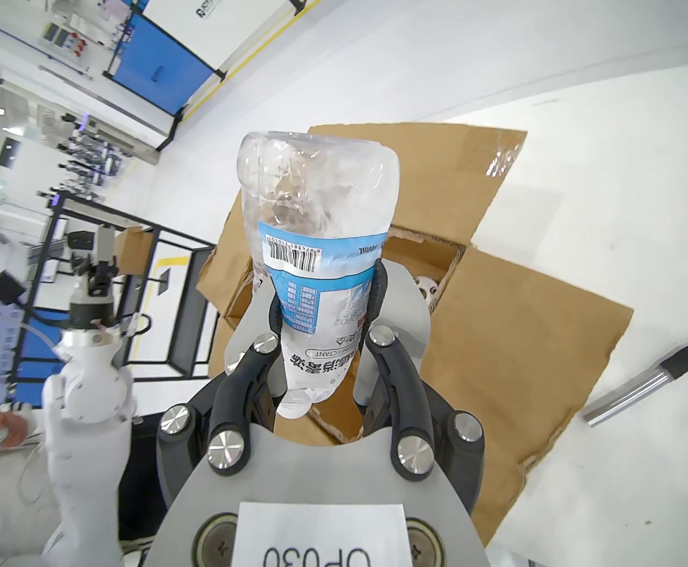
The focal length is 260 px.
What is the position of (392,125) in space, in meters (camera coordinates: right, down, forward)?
(0.073, -0.182, 0.300)

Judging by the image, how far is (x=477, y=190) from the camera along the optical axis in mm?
226

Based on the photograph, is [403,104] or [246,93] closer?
[403,104]

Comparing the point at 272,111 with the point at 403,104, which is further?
the point at 272,111

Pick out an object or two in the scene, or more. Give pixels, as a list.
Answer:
- water bottle (317, 216)
- metal rod (629, 395)

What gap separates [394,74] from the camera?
1349 millimetres

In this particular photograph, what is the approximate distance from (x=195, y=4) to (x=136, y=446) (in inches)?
141.32

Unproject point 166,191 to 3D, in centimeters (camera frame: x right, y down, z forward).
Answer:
(-217.1, -113.0, 333.6)

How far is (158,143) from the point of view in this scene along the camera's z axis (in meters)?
3.87

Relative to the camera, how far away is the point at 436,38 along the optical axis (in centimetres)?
122.4

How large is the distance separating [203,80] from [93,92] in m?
1.42

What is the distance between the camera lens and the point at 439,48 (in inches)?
47.22

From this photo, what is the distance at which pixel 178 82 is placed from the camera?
126.84 inches

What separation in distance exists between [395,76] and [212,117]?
98.88 inches

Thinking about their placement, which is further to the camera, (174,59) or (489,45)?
(174,59)

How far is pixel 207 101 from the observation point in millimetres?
3194

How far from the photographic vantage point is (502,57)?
3.259ft

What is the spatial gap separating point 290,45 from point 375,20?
983 mm
